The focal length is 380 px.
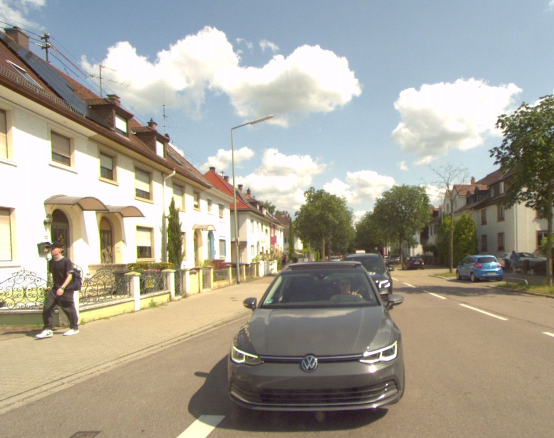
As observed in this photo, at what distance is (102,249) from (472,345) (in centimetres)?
1498

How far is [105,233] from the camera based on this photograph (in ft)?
55.8

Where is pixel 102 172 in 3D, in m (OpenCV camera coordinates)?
(-7.29, -1.87, 17.84)

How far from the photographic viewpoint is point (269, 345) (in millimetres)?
3581

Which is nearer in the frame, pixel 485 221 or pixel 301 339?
pixel 301 339

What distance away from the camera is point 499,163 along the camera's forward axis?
14.9 m

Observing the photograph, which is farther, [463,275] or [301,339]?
[463,275]

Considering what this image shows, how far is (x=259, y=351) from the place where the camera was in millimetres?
3499

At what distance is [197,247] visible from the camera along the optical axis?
88.3 feet

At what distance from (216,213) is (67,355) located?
77.8 ft

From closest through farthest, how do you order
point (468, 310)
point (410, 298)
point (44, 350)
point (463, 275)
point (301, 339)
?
point (301, 339) → point (44, 350) → point (468, 310) → point (410, 298) → point (463, 275)

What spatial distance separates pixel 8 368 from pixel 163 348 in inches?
86.9

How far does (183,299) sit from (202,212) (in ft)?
47.0

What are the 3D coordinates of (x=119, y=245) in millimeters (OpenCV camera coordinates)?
(-6619, 1248, 17462)

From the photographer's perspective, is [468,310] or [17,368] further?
[468,310]

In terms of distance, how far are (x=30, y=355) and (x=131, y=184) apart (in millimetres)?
12784

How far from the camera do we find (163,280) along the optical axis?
12.6 m

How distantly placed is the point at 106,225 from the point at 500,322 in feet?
50.6

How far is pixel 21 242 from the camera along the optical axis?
12.5 metres

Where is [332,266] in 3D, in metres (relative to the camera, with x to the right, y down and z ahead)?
(6.71, 5.64, 43.68)

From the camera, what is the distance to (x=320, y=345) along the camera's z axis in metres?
3.43

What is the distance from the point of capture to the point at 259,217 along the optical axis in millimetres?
45730

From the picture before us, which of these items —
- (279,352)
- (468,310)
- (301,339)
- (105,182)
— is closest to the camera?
(279,352)
